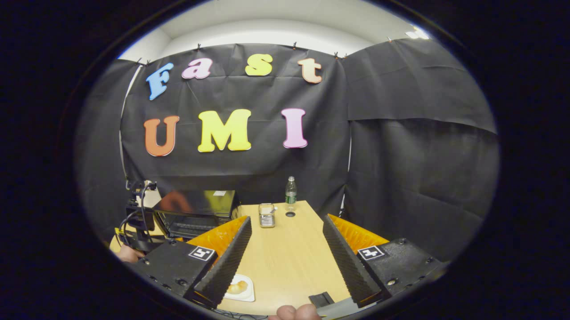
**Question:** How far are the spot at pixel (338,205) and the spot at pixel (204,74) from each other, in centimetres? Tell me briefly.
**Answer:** It comes to 160.8 centimeters.

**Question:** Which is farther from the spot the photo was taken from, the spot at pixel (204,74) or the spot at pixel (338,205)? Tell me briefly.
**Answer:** It's the spot at pixel (338,205).

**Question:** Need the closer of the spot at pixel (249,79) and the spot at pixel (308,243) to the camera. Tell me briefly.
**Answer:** The closer one is the spot at pixel (308,243).

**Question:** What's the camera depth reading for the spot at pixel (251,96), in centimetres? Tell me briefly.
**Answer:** It's about 84.3 centimeters away.

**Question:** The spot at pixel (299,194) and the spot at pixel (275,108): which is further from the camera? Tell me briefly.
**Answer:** The spot at pixel (299,194) is further away.

